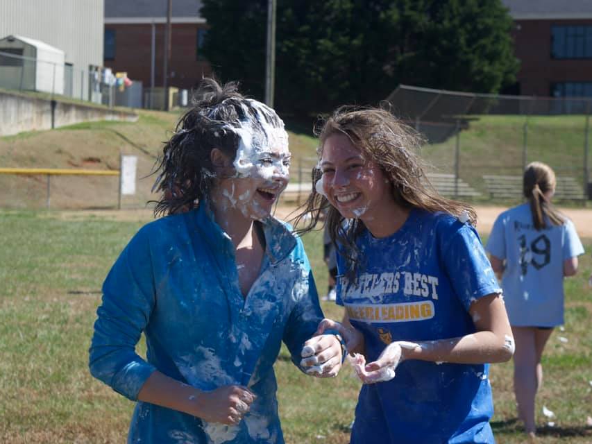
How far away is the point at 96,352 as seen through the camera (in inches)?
92.2

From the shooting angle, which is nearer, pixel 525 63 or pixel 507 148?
pixel 507 148

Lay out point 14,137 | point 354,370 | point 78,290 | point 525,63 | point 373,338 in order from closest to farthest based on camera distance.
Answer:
point 354,370
point 373,338
point 78,290
point 14,137
point 525,63

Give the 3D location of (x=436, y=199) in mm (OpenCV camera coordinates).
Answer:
(466, -75, 2743)

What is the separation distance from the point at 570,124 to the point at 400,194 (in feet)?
124

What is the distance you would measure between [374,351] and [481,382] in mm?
361

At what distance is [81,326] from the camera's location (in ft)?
27.1

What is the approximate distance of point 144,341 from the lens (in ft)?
24.8

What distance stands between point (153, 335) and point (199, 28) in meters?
55.6

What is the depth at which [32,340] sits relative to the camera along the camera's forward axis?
24.8 ft

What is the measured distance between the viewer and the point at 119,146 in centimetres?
3069

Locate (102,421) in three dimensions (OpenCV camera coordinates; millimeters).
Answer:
(-1303, 1343, 5583)

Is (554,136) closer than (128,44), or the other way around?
(554,136)

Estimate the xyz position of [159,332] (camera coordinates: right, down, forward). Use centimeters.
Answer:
(-40, 33, 244)

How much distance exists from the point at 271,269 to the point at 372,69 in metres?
41.1

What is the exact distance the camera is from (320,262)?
14.0m

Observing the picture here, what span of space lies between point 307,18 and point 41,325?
121 feet

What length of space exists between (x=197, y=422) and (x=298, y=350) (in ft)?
1.28

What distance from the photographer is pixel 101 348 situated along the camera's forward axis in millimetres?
2333

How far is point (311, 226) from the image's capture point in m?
2.99

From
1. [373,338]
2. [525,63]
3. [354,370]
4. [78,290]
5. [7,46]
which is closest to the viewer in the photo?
[354,370]

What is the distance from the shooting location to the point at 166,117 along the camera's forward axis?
128 ft

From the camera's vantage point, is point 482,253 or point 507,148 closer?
point 482,253
